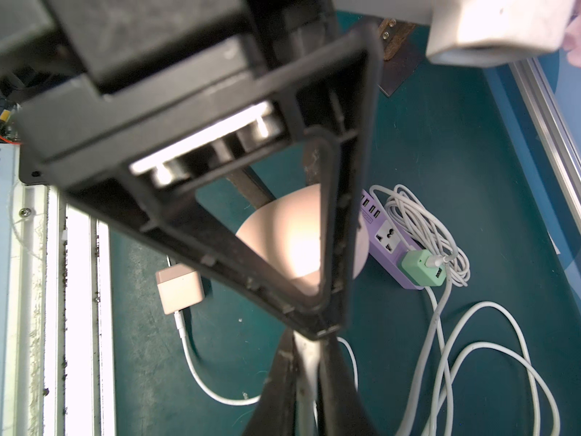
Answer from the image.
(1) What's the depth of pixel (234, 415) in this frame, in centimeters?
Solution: 29.4 centimeters
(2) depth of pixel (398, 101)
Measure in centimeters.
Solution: 44.1 centimeters
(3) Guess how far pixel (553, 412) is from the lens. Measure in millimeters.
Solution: 369 millimeters
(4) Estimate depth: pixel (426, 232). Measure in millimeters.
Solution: 355 millimeters
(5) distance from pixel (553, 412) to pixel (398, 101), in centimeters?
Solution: 52.6 centimeters
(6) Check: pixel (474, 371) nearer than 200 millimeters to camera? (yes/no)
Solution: No
